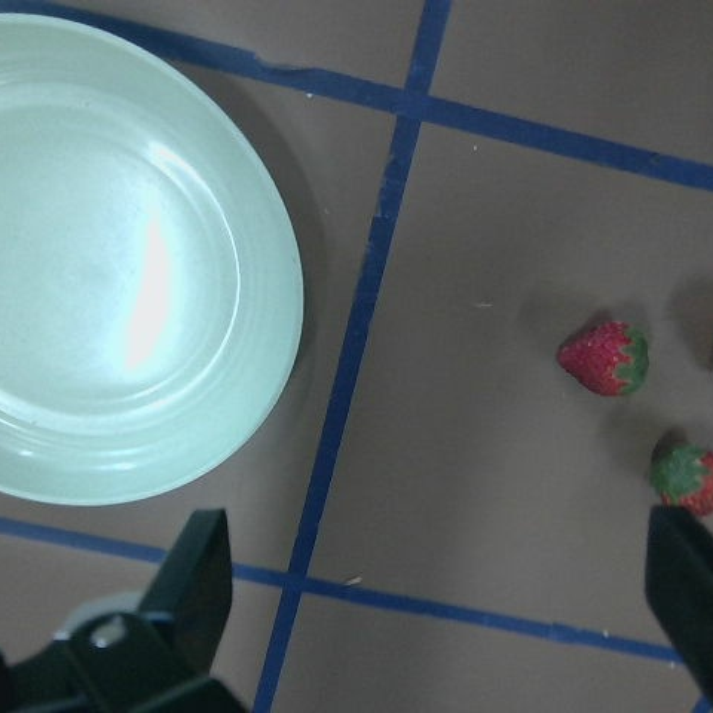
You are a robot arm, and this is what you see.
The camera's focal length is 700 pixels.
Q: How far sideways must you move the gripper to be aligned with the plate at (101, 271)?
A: Left by 13.3 cm.
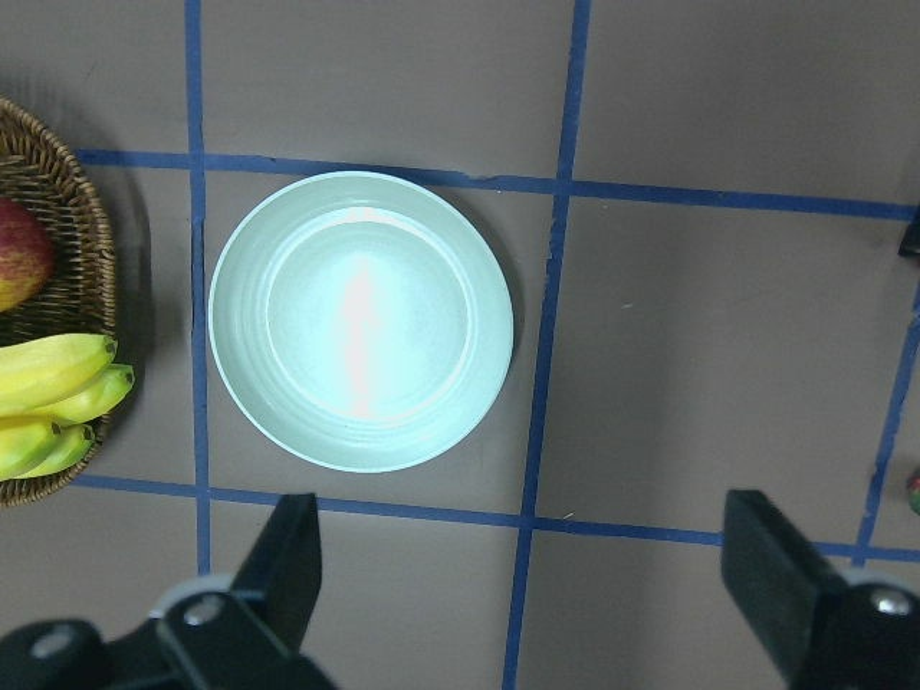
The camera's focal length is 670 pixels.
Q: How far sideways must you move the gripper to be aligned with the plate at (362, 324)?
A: Left by 9.1 cm.
